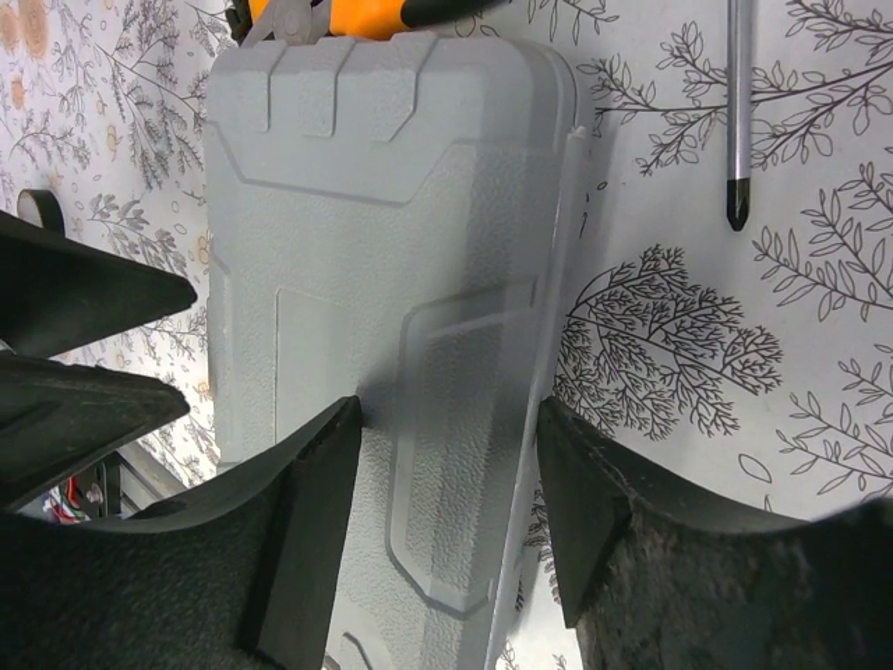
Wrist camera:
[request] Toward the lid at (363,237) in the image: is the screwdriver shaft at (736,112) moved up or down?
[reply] down
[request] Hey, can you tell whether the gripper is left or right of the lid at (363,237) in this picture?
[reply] right
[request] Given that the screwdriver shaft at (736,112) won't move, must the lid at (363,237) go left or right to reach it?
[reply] right
